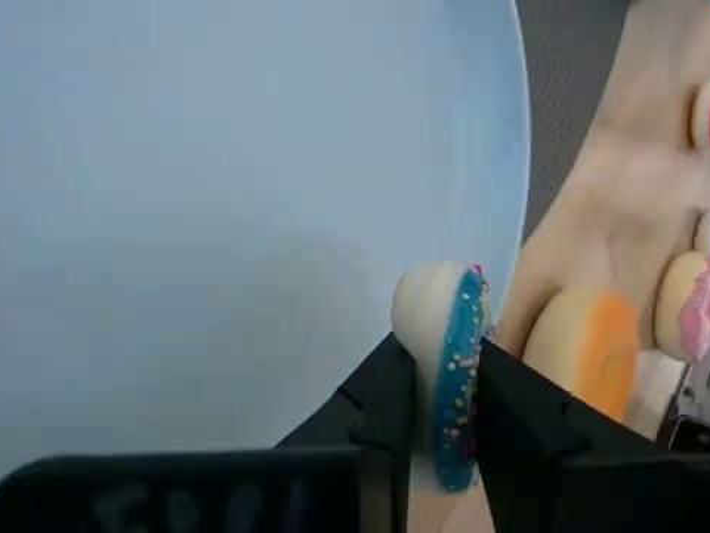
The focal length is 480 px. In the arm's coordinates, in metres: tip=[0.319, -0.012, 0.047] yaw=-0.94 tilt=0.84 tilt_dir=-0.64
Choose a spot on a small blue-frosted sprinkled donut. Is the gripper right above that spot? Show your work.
Small blue-frosted sprinkled donut: pixel (444, 302)
Going straight down, the gripper lands at: (347, 329)
Offset right in the image ≈ -0.017 m (measured parallel to the ground, though from here the point appears right of the landing spot)
Offset up in the image ≈ 0.015 m
Image right, in the arm's axes = (cos(yaw), sin(yaw)) = (cos(-0.94), sin(-0.94)) = (0.590, -0.808)
Image up, in the arm's axes = (-sin(yaw), cos(yaw)) = (0.808, 0.590)
Move = offset right × image right + offset up × image up = -0.017 × (0.590, -0.808) + 0.015 × (0.808, 0.590) = (0.002, 0.023) m
New position = tip + move = (0.319, -0.012) + (0.002, 0.023) = (0.321, 0.011) m
Distance to move = √(0.002² + 0.023²) = 0.023 m
Lined up (within 0.02 m)? 0.023 ≥ 0.02, so no
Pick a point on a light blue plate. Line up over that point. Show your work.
Light blue plate: pixel (191, 194)
Going straight down, the gripper lands at: (347, 329)
Offset right in the image ≈ -0.041 m
Offset up in the image ≈ 0.036 m
Image right, in the arm's axes = (cos(yaw), sin(yaw)) = (cos(-0.94), sin(-0.94)) = (0.590, -0.808)
Image up, in the arm's axes = (-sin(yaw), cos(yaw)) = (0.808, 0.590)
Move = offset right × image right + offset up × image up = -0.041 × (0.590, -0.808) + 0.036 × (0.808, 0.590) = (0.005, 0.054) m
New position = tip + move = (0.319, -0.012) + (0.005, 0.054) = (0.324, 0.042) m
Distance to move = √(0.005² + 0.054²) = 0.054 m
Lined up to begin with (within 0.02 m)? 0.054 ≥ 0.02, so no
